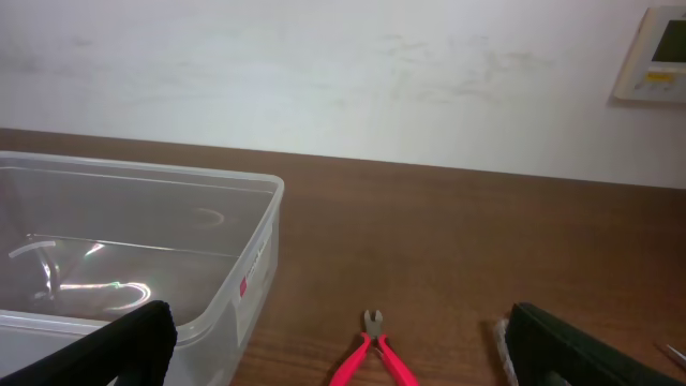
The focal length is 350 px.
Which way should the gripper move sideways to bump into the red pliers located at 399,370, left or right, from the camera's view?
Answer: right
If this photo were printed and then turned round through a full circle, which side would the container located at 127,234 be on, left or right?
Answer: left
